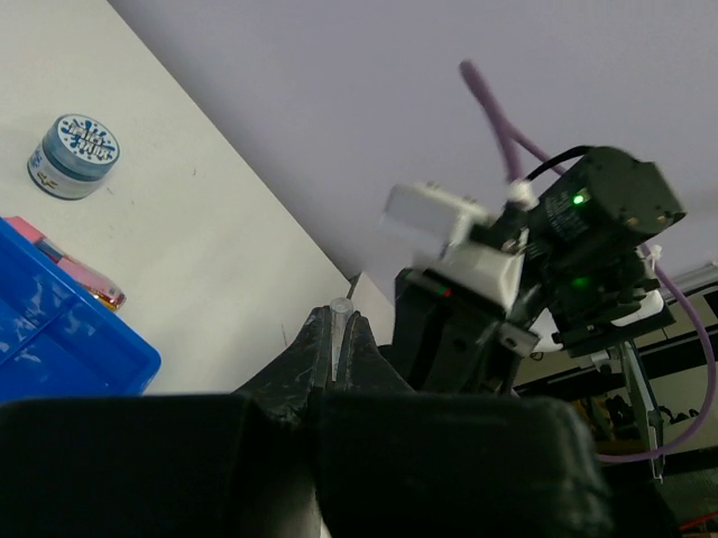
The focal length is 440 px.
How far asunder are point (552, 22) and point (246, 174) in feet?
1.69

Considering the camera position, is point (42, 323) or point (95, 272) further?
point (95, 272)

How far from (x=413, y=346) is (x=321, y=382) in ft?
0.50

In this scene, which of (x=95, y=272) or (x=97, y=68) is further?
(x=97, y=68)

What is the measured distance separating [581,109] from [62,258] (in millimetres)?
688

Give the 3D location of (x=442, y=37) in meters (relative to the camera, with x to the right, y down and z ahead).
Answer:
(0.123, -0.348, 0.645)

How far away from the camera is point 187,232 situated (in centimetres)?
59.8

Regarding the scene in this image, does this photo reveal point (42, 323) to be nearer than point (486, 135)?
Yes

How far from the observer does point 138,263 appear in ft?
1.70

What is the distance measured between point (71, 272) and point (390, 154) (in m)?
0.52

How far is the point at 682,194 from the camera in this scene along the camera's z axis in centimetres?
66.7

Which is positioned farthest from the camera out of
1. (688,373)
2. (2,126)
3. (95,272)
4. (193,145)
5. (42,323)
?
(688,373)

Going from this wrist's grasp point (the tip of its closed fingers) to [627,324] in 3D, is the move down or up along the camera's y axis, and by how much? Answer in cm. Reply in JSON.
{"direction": "down", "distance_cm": 3.7}

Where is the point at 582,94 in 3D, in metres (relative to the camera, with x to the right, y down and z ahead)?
(0.324, -0.258, 0.631)

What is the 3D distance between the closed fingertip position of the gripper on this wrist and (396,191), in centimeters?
7.9

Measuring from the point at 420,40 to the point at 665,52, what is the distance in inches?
12.95

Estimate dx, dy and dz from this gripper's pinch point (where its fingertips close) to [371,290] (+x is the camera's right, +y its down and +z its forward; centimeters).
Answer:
(3.2, 2.0, 75.3)

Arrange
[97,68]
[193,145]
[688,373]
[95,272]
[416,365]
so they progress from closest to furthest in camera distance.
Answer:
[416,365]
[95,272]
[97,68]
[193,145]
[688,373]

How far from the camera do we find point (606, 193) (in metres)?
0.23

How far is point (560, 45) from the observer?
0.60 metres

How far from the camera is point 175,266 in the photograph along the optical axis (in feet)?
1.83

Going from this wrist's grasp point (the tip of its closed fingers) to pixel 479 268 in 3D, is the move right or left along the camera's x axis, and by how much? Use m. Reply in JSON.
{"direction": "right", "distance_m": 0.064}

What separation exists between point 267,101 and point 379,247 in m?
0.33

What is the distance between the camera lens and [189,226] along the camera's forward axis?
1.980 feet

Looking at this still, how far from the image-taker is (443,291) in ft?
0.77

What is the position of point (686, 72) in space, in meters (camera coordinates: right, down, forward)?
(0.439, -0.270, 0.585)

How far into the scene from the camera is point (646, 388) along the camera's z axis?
0.78 metres
